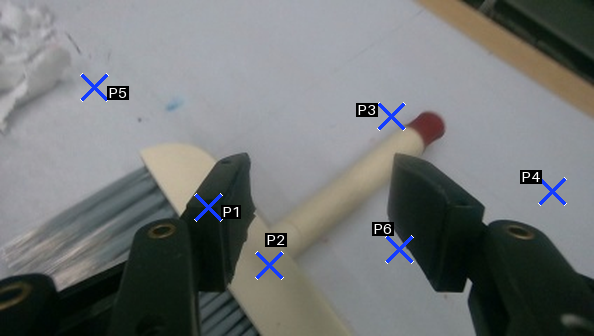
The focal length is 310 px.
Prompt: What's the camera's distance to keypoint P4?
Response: 8.8 in

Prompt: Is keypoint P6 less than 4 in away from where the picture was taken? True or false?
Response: False

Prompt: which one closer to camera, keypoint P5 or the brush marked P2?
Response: The brush marked P2

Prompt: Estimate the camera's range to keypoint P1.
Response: 2.8 in

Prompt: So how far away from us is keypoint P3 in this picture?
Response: 9.1 in

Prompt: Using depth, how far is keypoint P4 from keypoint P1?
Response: 10.2 in

